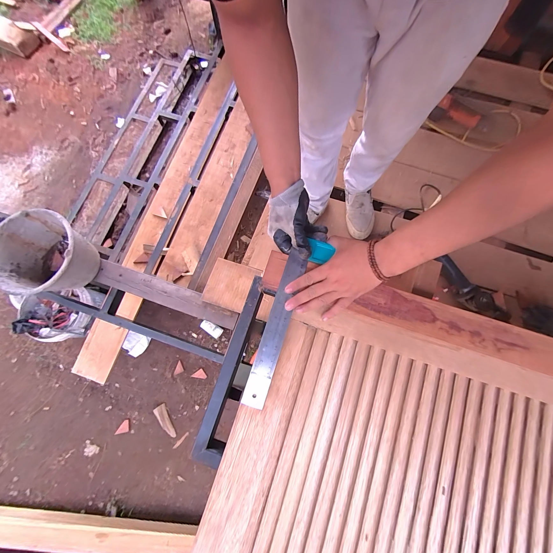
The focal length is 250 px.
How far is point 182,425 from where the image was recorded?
4.637 ft

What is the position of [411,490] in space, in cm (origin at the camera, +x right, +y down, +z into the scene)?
(21.6, 34.2, 39.4)

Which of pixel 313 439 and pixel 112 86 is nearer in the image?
pixel 313 439

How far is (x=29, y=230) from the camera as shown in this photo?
839mm

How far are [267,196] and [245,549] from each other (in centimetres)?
115.6

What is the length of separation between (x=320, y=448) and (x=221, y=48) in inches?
88.14

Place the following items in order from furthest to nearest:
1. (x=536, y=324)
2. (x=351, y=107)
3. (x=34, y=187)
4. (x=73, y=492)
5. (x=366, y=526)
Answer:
(x=34, y=187) → (x=73, y=492) → (x=536, y=324) → (x=351, y=107) → (x=366, y=526)

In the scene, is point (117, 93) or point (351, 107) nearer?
point (351, 107)

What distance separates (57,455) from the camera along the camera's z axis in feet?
4.108

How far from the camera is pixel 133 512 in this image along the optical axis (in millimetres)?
1246

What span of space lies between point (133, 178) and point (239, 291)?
4.340 ft

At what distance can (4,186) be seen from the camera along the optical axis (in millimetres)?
1677

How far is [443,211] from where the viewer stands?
300 mm

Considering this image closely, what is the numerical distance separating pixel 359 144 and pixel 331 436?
2.409 ft

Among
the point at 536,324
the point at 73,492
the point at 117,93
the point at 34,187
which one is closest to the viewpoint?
the point at 536,324

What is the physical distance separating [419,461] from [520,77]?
162.2cm

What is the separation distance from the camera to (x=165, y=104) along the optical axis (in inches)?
71.19

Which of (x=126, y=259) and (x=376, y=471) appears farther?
(x=126, y=259)

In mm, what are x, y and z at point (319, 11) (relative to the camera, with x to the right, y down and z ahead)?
(71, -437, 406)

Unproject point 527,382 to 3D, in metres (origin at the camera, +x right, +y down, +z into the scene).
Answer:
(0.423, 0.178, 0.414)

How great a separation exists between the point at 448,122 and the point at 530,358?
1078mm

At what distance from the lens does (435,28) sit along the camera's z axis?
38.5cm

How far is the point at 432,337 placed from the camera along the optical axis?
16.53 inches
